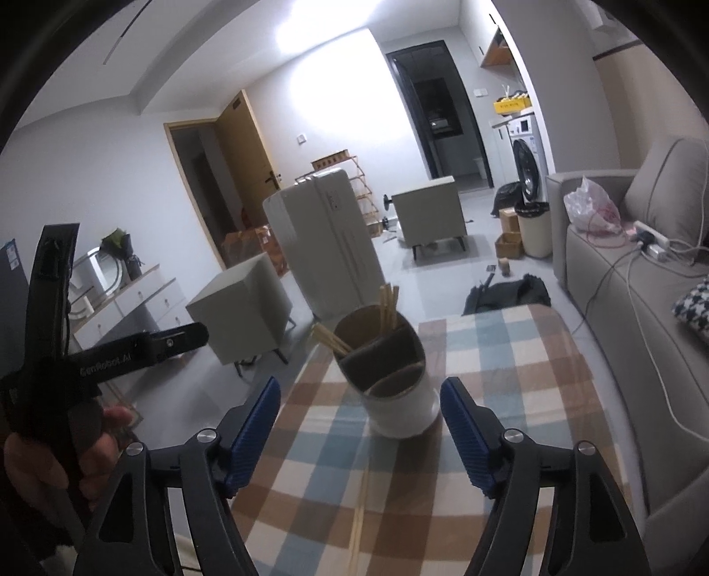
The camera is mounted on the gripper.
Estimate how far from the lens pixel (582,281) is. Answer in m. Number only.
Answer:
0.74
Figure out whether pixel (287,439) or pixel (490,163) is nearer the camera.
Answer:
pixel (287,439)
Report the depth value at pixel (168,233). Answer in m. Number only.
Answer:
1.92
